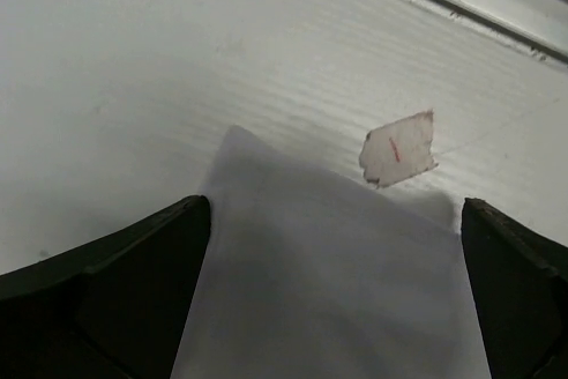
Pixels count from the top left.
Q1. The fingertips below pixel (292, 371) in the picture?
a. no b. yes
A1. a.

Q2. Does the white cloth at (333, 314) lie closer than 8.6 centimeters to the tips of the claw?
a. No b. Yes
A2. b.

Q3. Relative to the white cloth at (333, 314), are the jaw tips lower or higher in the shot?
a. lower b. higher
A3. b.

